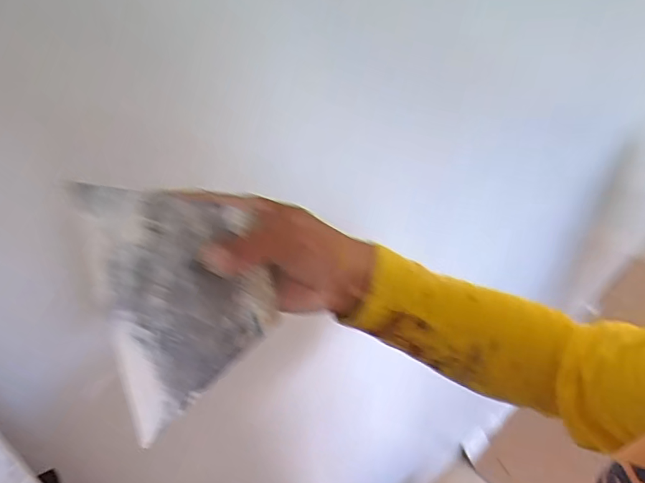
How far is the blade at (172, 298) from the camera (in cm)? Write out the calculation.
Endpoints: (71, 181), (147, 447)
True size ≈ 16.7 cm
Size in the image = √((147 - 71)² + (447 - 181)²) = 277 px
Focal length ≈ 450 px
Depth = focal length · true size / size in the image = 450 · 16.7 / 277 = 27.1 cm
